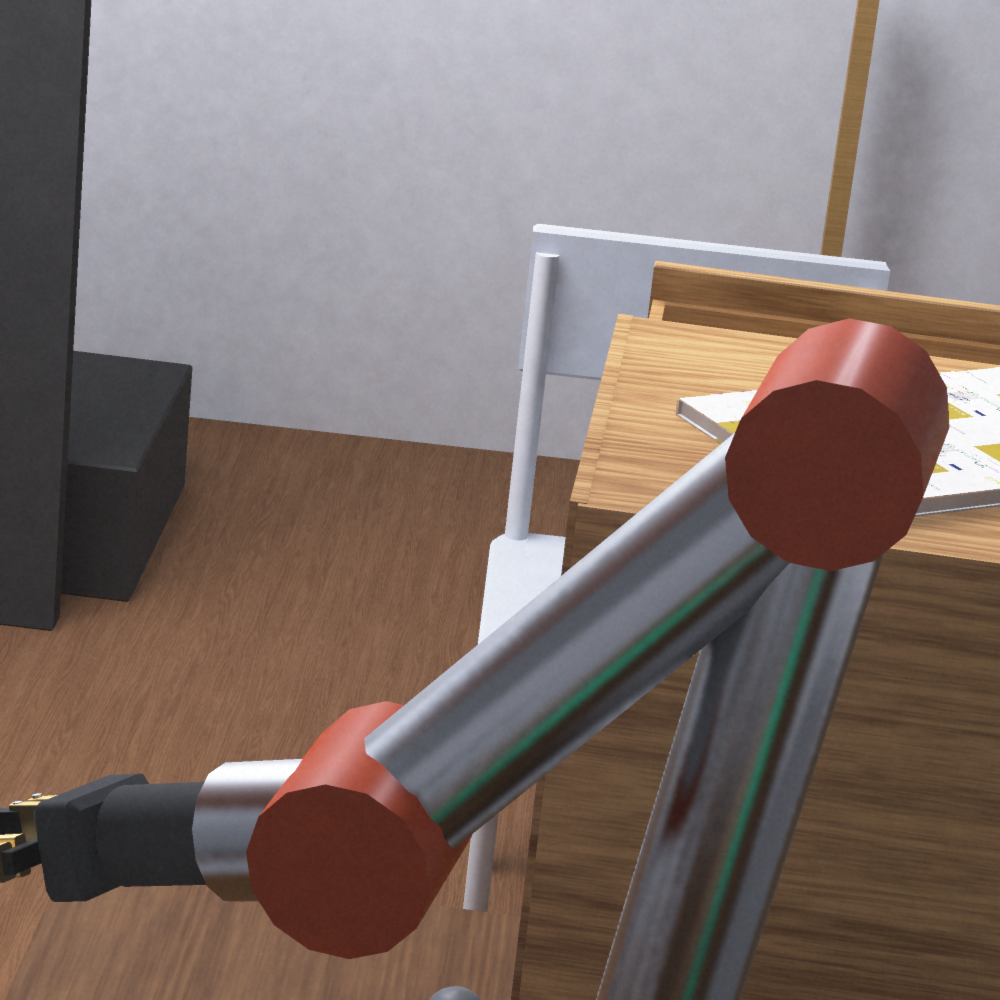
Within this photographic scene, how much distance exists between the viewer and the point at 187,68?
197.77 inches

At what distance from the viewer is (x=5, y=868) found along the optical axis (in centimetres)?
133.4

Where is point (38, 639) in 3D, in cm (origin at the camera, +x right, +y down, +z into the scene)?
(-66.3, 20.0, 435.1)

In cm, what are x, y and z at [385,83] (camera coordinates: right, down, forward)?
(-19.0, -69.0, 501.8)

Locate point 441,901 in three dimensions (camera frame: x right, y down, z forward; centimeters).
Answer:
(-7.3, 49.9, 376.3)

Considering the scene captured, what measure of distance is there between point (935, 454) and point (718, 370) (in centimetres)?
46.4

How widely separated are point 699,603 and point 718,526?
0.03 meters

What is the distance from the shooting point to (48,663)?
4.28 metres

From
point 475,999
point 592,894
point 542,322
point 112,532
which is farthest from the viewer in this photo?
point 112,532

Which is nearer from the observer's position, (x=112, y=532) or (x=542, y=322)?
(x=542, y=322)

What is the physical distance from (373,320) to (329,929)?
3.94 m

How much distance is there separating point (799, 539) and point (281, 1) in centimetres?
388.3

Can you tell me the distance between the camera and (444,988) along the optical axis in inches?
78.05

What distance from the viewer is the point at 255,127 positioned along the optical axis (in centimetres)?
505.5

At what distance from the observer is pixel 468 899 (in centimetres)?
342.5

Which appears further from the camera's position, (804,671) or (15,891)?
(15,891)

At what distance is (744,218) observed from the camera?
199.80 inches

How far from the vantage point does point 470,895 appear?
3.42 meters

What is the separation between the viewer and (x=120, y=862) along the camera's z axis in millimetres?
1334

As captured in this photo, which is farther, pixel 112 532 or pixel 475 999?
pixel 112 532

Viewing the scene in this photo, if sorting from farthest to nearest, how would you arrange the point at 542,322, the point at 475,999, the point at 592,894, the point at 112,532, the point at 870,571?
1. the point at 112,532
2. the point at 542,322
3. the point at 475,999
4. the point at 592,894
5. the point at 870,571

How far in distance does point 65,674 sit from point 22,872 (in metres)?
2.93

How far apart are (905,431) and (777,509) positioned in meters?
0.06
